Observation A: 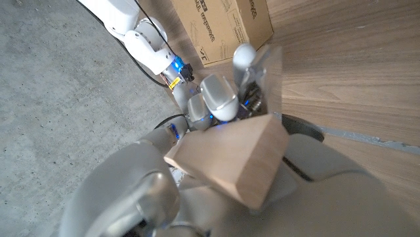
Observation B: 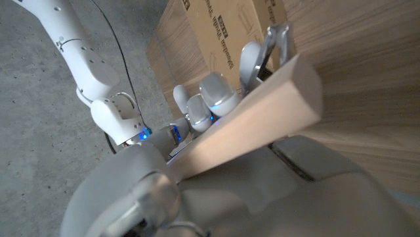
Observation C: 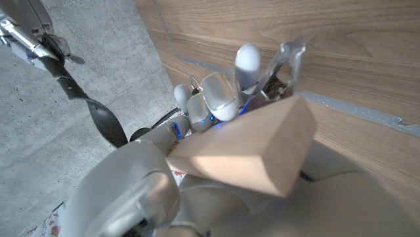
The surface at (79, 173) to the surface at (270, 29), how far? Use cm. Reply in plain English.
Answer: Roughly 104.5 cm in a straight line.
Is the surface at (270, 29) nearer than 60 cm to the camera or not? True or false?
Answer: True.
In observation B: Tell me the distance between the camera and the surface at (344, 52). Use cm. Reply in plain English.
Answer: I'd say 19.0 cm.
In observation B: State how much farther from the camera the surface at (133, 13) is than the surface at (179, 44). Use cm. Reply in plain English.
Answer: I'd say 25.7 cm.
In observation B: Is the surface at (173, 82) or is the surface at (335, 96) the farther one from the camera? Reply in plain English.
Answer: I think the surface at (173, 82).
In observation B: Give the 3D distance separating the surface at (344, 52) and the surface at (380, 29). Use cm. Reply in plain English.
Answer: 3.4 cm
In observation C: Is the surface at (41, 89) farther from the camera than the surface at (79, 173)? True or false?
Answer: False.
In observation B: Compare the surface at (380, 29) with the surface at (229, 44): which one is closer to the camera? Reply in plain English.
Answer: The surface at (380, 29), I think.
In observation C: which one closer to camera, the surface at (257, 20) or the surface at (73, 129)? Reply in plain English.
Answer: Closer: the surface at (257, 20)
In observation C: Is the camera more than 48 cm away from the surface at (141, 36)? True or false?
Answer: True.
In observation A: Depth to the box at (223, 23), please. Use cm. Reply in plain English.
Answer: Roughly 24.0 cm.
